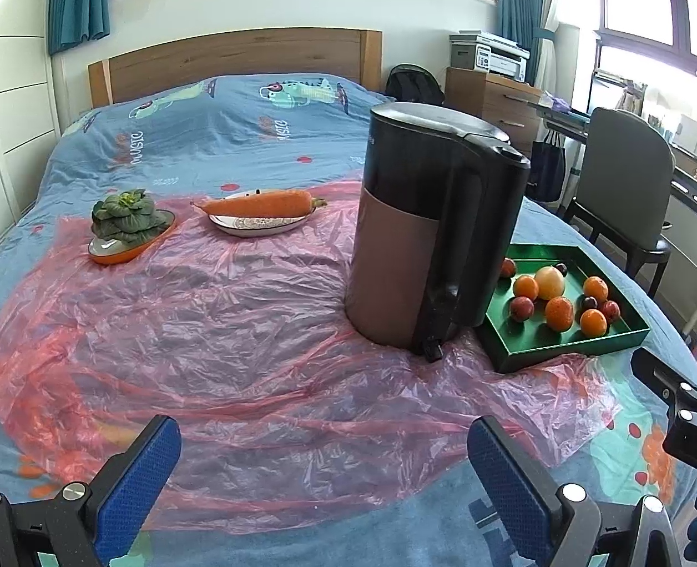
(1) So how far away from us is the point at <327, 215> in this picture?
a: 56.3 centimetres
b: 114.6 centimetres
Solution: a: 56.3 centimetres
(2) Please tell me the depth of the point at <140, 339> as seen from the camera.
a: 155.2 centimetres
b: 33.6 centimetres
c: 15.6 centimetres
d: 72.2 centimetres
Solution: b: 33.6 centimetres
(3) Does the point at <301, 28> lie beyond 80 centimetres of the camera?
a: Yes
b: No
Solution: a: Yes
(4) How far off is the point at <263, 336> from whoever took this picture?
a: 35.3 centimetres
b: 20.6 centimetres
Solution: a: 35.3 centimetres
